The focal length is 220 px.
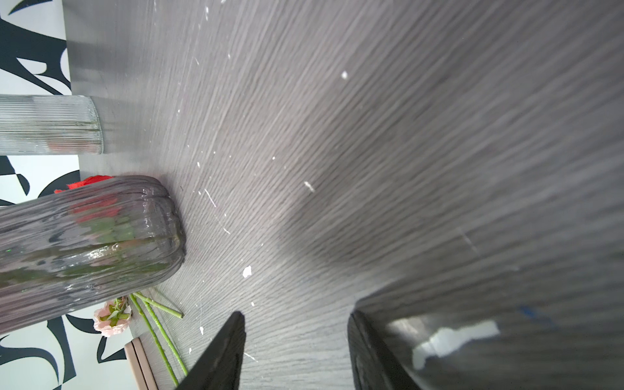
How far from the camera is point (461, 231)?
0.06m

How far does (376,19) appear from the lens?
0.07 meters

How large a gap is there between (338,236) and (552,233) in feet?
0.20

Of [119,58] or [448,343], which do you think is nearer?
[448,343]

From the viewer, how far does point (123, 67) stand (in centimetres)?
21.6

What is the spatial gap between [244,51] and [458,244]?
4.48 inches

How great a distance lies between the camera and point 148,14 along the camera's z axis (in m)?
0.16

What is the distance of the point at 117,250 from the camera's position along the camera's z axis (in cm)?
16.8

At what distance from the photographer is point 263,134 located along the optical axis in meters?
0.11

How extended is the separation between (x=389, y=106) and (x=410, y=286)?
0.06 meters

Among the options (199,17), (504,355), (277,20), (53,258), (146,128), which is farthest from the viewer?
(146,128)

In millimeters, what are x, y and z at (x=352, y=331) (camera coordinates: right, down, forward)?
(19, 49, 85)

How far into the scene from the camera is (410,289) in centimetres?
7.5

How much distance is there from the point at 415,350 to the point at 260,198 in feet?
0.30

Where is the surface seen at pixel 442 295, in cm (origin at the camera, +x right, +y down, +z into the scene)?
(4.4, 2.9, 6.9)

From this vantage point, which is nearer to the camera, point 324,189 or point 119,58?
point 324,189

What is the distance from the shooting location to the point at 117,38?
210 mm
